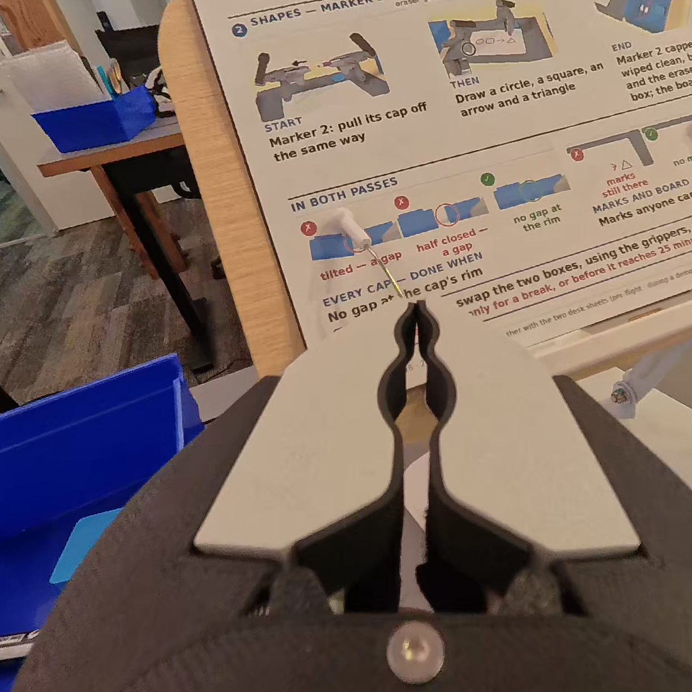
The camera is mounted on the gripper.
nearer the camera, the point at [260, 50] or the point at [16, 66]:
The point at [260, 50].
depth reading for the instruction sheet at pixel [490, 78]:
0.208 meters.
estimated 3D distance, the wooden stand at pixel [225, 148] to the instruction sheet at pixel [490, 78]:
0.128 meters.
the point at [54, 26] vs the point at [461, 259] nearer:
The point at [461, 259].
distance camera to the wooden stand at pixel [225, 148]:
0.208 meters.
